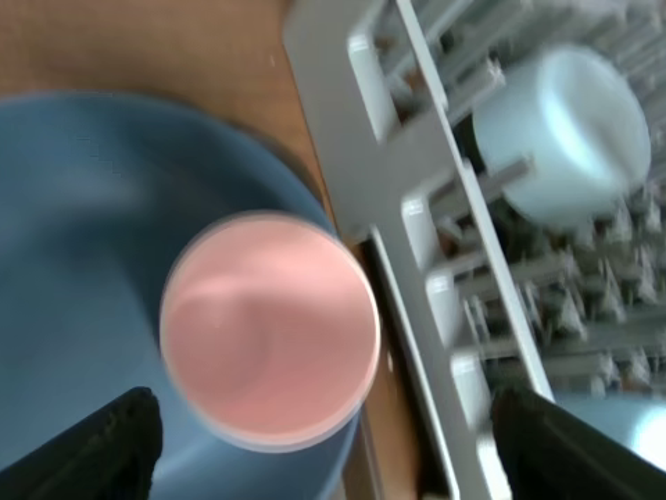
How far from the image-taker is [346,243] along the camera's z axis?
0.892 ft

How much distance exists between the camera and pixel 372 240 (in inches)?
9.89

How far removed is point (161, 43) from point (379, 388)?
0.780ft

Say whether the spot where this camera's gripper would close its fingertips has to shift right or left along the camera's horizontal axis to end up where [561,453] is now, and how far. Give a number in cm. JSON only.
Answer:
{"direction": "right", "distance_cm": 3.7}

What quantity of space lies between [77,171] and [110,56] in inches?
3.37

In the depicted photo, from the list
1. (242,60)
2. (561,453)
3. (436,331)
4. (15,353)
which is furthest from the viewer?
(242,60)

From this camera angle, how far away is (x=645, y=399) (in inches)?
8.12

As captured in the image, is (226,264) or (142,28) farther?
(142,28)

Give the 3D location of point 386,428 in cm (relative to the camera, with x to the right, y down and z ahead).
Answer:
(3.0, 10.0, 25.3)

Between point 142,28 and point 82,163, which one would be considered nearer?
point 82,163

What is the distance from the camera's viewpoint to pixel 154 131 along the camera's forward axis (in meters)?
0.202

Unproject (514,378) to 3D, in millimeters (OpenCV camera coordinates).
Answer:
(80, 57, 201)

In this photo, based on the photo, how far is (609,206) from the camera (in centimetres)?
28.0

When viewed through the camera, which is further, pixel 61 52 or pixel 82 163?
pixel 61 52

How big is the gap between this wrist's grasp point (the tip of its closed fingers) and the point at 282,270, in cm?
7.1

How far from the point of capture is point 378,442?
9.78 inches

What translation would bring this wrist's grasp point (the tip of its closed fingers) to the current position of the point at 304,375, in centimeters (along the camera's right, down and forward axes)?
(-0.7, 0.9, 5.7)

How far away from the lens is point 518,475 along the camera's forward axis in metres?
0.084

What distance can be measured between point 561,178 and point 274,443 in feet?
0.708

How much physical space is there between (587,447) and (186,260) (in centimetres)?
11.6

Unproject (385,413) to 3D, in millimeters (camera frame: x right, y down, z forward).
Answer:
(29, 92, 255)

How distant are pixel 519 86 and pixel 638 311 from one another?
21.4 centimetres

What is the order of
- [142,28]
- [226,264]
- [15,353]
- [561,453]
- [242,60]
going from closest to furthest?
[561,453], [226,264], [15,353], [142,28], [242,60]

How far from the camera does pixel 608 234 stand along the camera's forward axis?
37.2cm

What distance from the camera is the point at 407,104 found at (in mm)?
235

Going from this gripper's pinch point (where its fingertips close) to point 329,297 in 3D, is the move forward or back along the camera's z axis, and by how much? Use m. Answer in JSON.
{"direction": "forward", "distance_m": 0.068}

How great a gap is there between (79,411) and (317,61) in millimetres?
225
